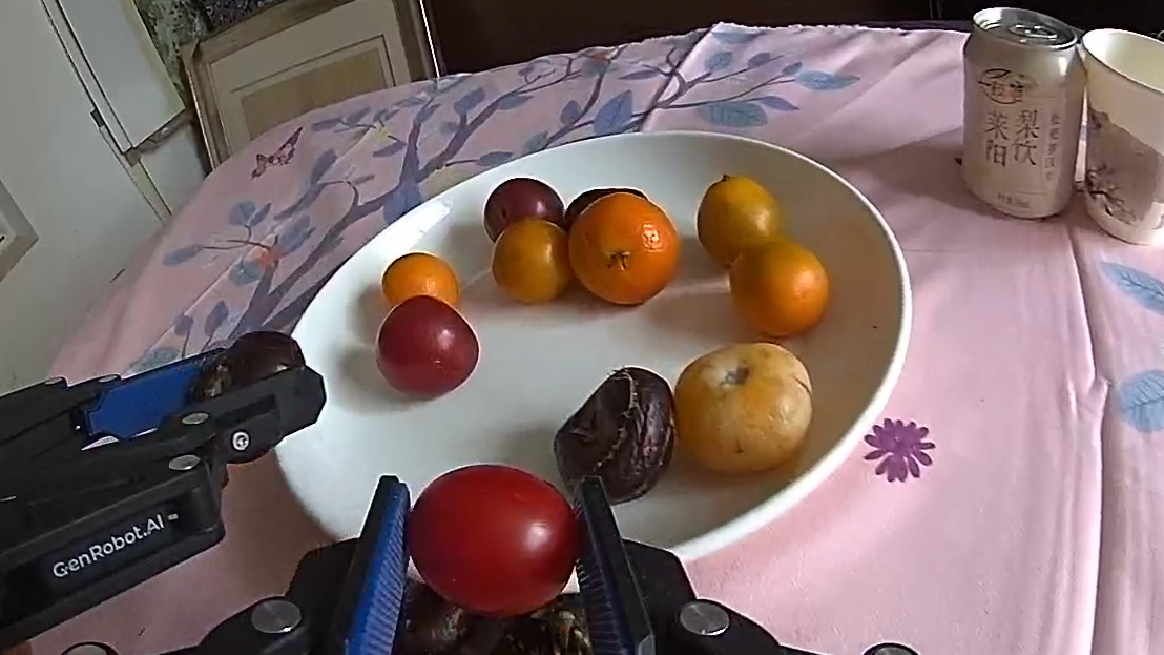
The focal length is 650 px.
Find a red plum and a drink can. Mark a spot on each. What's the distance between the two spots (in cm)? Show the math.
Red plum: at (495, 539), depth ≈ 10.6 cm
Drink can: at (1020, 111), depth ≈ 19.9 cm
Offset across the image ≈ 26.3 cm
Depth offset = 19.9 - 10.6 = 9.3 cm
Straight-line distance = √(offset across the image² + depth offset²) = √(26.3² + 9.3²) = 27.9 cm
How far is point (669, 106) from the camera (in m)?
0.394
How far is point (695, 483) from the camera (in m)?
0.192
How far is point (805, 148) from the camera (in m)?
0.323
